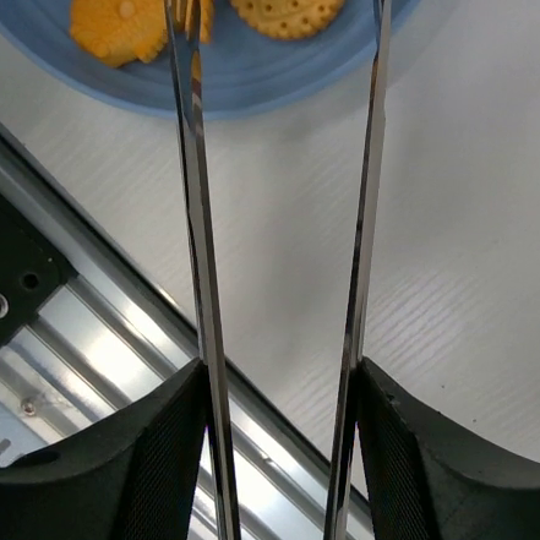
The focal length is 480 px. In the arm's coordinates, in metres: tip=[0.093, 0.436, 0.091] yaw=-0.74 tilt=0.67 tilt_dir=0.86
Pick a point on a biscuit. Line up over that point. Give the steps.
Biscuit: at (279, 18)
Spot straight below the gripper: (285, 307)
Error right in the image: about -0.002 m
Error up in the image: about 0.116 m
Image right, in the arm's axes = (cos(yaw), sin(yaw)) = (cos(-0.74), sin(-0.74)) = (0.738, -0.674)
Image up, in the arm's axes = (-sin(yaw), cos(yaw)) = (0.674, 0.738)
Move = error right * image right + error up * image up = -0.002 * (0.738, -0.674) + 0.116 * (0.674, 0.738) = (0.077, 0.087) m
Target = tip + move = (0.093, 0.436) + (0.077, 0.087) = (0.170, 0.523) m
Distance to move = sqrt(0.077^2 + 0.087^2) = 0.116 m
Lined up before the move (within 0.02 m)? 0.116 >= 0.02, so no
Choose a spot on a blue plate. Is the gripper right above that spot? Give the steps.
Blue plate: at (255, 72)
Spot straight below the gripper: (285, 307)
Error right in the image: about -0.012 m
Error up in the image: about 0.099 m
Image right, in the arm's axes = (cos(yaw), sin(yaw)) = (cos(-0.74), sin(-0.74)) = (0.738, -0.674)
Image up, in the arm's axes = (-sin(yaw), cos(yaw)) = (0.674, 0.738)
Move = error right * image right + error up * image up = -0.012 * (0.738, -0.674) + 0.099 * (0.674, 0.738) = (0.058, 0.081) m
Target = tip + move = (0.093, 0.436) + (0.058, 0.081) = (0.151, 0.517) m
Distance to move = sqrt(0.058^2 + 0.081^2) = 0.100 m
Lined up (within 0.02 m)? 0.100 >= 0.02, so no
